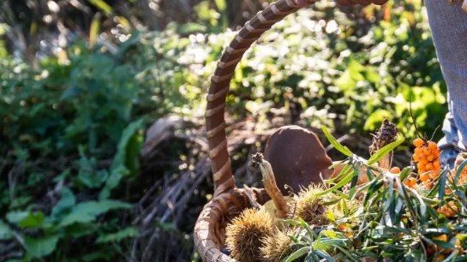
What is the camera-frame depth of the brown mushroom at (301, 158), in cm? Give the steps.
Edge pixels: (281, 127), (308, 186)
Actual size across the line of sight: about 14.5 cm
Apparent size = sqrt((308 - 281)^2 + (186 - 127)^2) = 65 px
Focal length: about 810 px
Distance from the camera = focal length * actual size / apparent size = 810 * 14.5 / 65 = 180.7 cm
